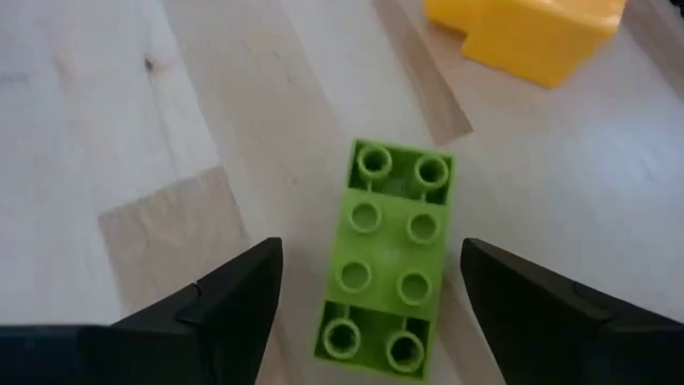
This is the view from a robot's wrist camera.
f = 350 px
My fingers reach the yellow block near 532,36 once I move 2.0 inches to the right, 2.6 inches up and 1.0 inches forward.
The green block near 378,320 is located 0.9 inches from the end effector's fingertips.
